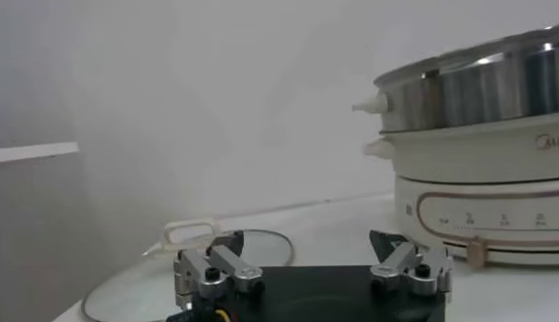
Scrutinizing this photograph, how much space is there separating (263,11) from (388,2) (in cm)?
26.7

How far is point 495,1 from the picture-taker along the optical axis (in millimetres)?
650

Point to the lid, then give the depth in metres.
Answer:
(153, 281), 0.443 metres

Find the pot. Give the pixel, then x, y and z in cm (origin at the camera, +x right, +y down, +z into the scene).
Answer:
(500,194), at (20.7, 3.1, 28.9)

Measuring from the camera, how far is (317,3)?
0.676 meters

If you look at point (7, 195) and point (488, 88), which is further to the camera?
point (7, 195)

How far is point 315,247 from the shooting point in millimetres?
474

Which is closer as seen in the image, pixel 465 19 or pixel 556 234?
pixel 556 234

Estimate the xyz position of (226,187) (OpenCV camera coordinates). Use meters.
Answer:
(-0.121, 0.061, 0.743)

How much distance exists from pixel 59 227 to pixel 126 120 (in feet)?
1.043

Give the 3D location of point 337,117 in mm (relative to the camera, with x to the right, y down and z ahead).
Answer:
(130, -97, 705)

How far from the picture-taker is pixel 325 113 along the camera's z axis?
0.705 m

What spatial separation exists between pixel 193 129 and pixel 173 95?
0.286 ft

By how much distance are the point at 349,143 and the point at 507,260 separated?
44.0 centimetres

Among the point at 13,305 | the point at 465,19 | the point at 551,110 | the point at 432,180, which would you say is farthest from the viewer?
the point at 13,305

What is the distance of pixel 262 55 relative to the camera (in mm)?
698

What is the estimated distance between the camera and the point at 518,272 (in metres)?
0.297

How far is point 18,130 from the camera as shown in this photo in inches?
29.82

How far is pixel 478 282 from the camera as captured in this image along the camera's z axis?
29.4 cm
